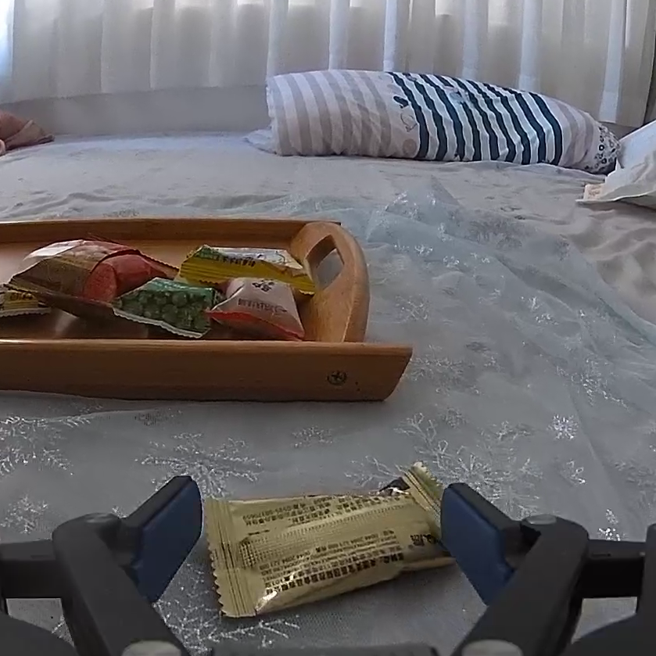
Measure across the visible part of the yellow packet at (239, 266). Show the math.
Real size ≈ 7.1 cm
Edge pixels: (183, 261), (307, 273)
Apparent size = √((307 − 183)² + (273 − 261)²) = 125 px
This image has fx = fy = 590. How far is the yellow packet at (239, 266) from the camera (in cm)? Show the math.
Depth = focal length × real size ÷ apparent size = 590 × 7.1 ÷ 125 = 33.5 cm
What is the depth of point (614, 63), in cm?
156.9
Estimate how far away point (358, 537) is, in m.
0.155
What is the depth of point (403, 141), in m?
1.225
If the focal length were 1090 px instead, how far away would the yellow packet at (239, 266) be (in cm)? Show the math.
Depth = focal length × real size ÷ apparent size = 1090 × 7.1 ÷ 125 = 61.9 cm
